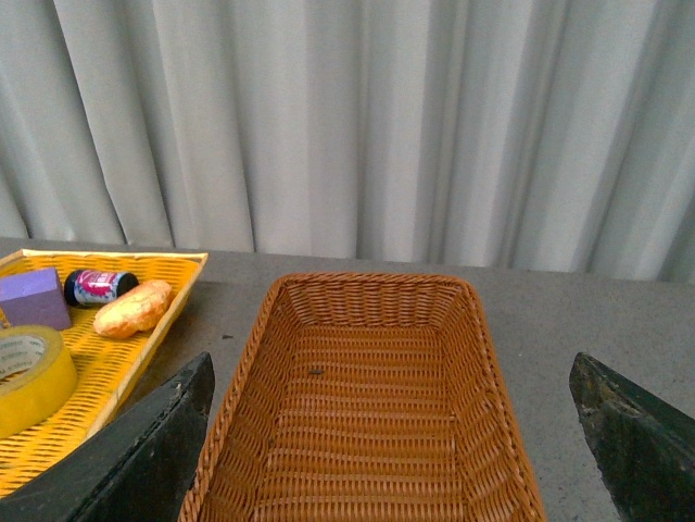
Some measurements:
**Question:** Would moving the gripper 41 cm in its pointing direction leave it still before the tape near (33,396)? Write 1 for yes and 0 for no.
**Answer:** 0

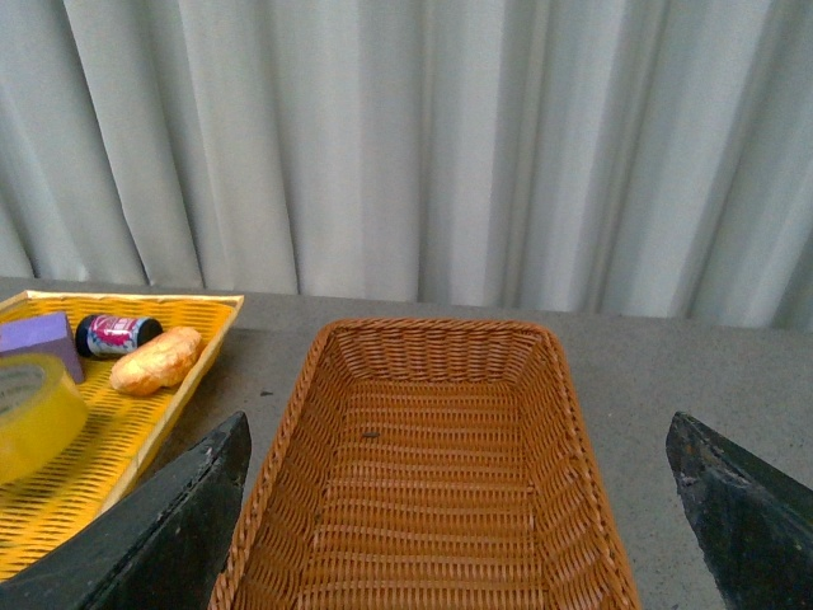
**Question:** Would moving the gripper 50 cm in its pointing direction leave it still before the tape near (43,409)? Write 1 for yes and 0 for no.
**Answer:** 0

